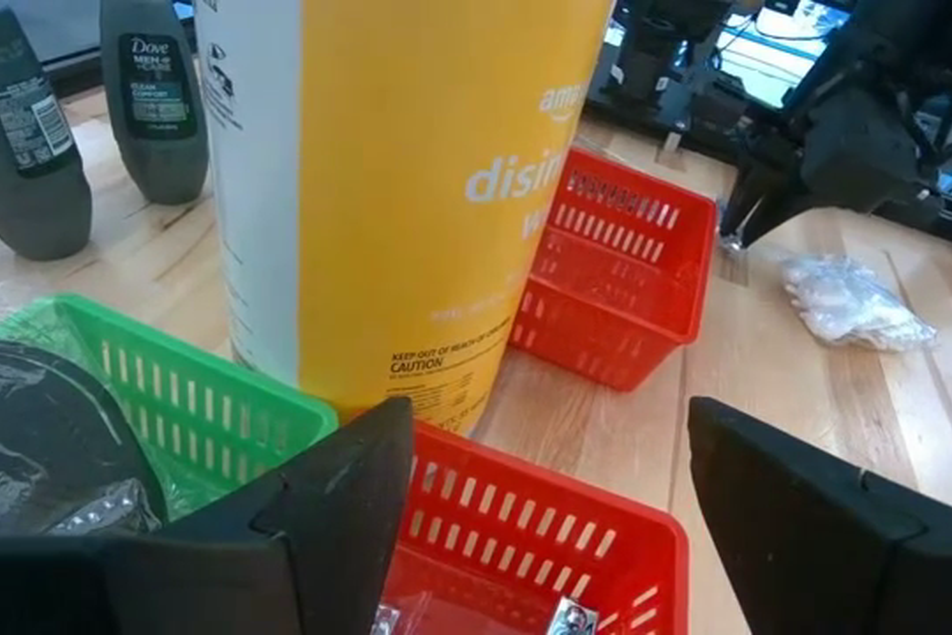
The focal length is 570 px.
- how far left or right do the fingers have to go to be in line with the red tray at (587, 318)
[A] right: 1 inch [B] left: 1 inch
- A
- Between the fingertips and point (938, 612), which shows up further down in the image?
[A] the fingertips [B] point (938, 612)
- B
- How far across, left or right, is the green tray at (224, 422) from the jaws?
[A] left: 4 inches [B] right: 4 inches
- A
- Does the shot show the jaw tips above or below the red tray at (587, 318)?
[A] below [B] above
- A
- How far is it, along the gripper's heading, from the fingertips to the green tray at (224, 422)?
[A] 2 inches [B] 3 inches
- B
